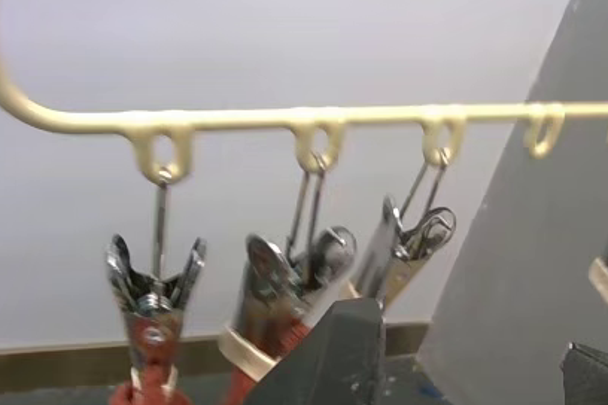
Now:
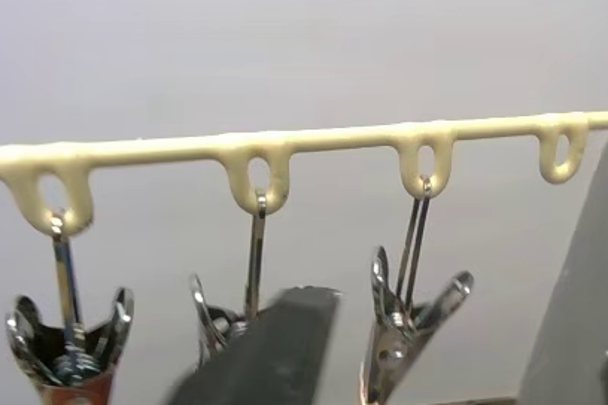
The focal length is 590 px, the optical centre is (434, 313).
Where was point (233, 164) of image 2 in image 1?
moved
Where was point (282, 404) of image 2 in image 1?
on the gripper
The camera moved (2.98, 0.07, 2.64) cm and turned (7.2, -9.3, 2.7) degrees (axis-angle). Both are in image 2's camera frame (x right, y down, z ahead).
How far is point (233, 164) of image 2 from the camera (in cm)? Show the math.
Match in image 1: it moved, so can't triangulate
Depth by eye ~ 17.1 cm
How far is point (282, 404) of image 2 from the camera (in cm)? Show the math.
Match in image 1: it moves with the camera, so can't triangulate
Depth by eye ~ 8.0 cm
